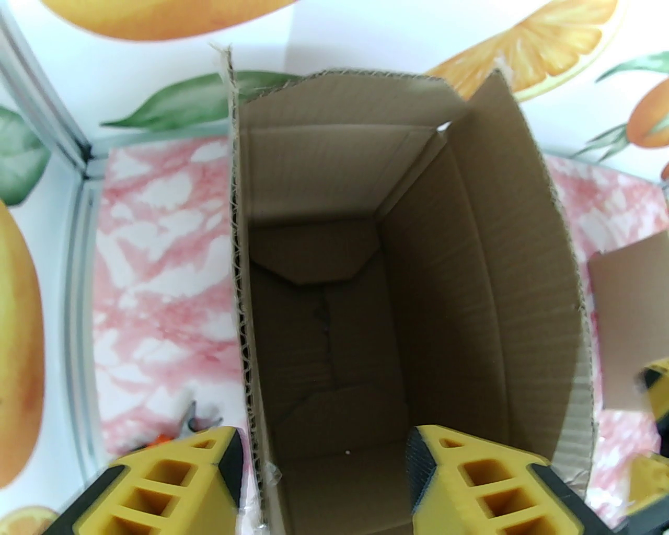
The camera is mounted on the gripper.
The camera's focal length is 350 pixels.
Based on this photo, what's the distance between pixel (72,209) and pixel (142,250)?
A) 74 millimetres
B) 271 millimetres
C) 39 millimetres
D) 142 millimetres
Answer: D) 142 millimetres
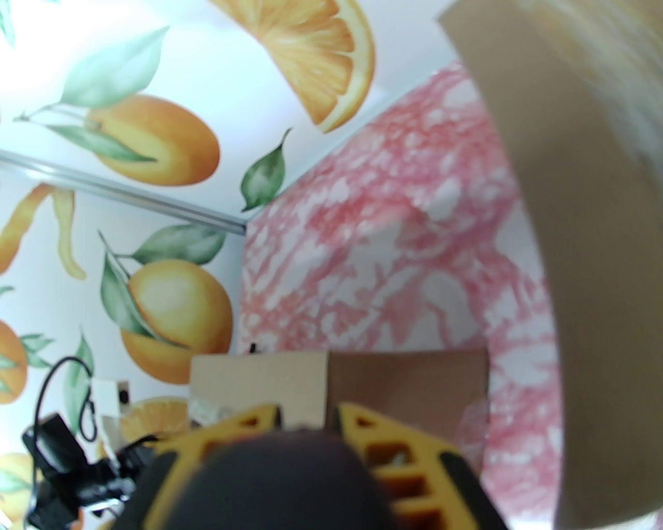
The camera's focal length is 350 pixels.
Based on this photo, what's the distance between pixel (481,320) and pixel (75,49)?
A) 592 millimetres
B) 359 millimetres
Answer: A) 592 millimetres
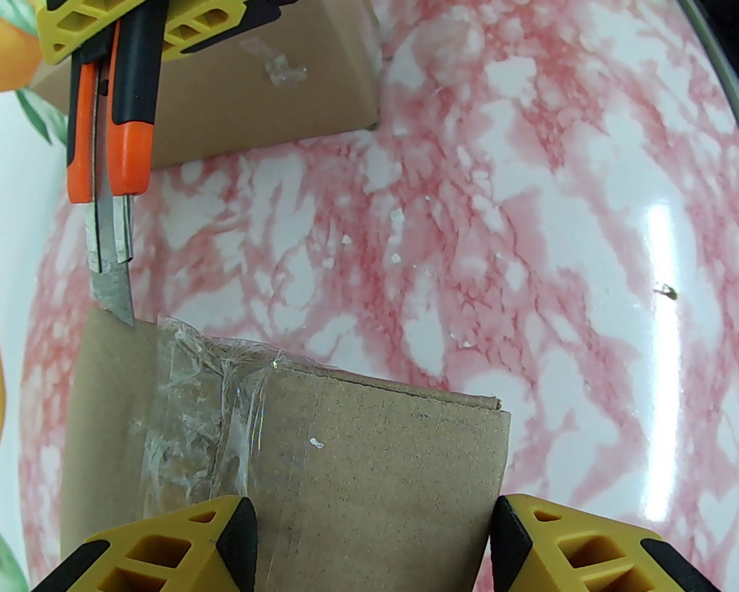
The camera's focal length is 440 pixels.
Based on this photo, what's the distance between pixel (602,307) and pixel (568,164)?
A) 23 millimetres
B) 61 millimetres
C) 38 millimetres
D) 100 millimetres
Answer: D) 100 millimetres
